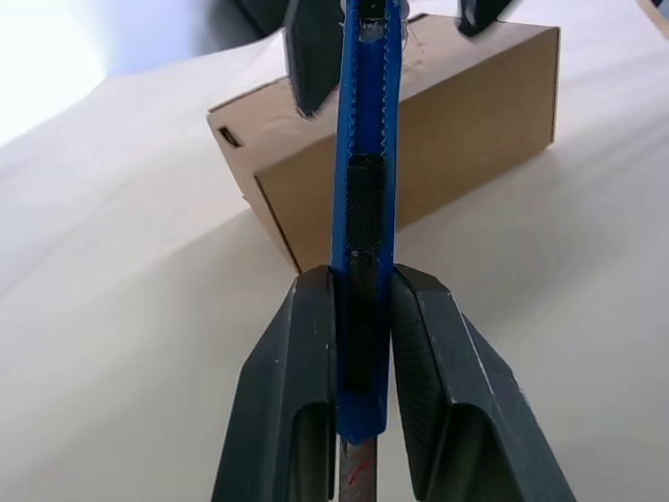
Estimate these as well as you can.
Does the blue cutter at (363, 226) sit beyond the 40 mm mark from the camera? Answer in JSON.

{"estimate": true}

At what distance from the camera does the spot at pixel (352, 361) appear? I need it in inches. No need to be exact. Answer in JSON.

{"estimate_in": 3}

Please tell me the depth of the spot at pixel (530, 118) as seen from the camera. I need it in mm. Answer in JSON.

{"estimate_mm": 193}

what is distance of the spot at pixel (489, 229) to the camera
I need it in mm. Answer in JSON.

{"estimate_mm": 177}

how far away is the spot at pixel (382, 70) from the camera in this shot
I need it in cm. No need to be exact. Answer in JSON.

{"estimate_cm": 10}

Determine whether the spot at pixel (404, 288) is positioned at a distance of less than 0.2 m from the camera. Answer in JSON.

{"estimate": true}

